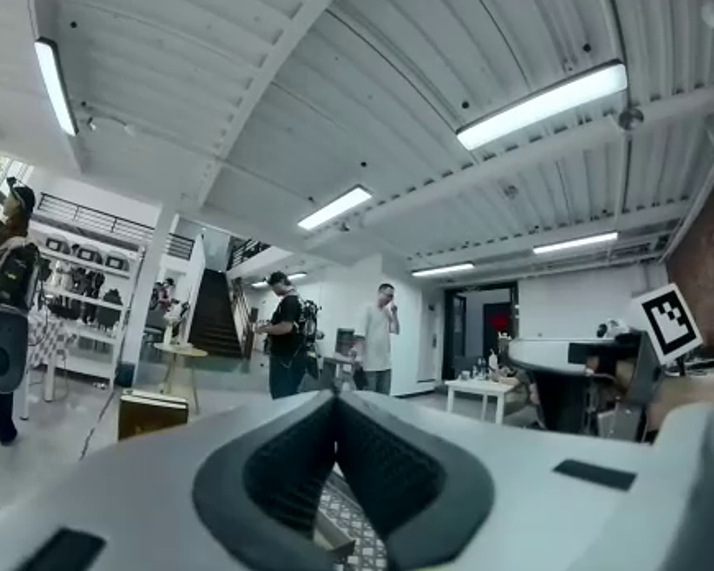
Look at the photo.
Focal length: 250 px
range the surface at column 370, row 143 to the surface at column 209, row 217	2.78 m
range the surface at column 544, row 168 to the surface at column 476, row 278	3.39 m
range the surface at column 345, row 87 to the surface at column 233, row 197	2.37 m
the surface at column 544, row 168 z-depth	2.13 m
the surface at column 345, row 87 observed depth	1.57 m
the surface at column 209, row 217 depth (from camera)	3.41 m
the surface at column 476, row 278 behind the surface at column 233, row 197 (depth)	2.09 m
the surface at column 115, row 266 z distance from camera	2.24 m
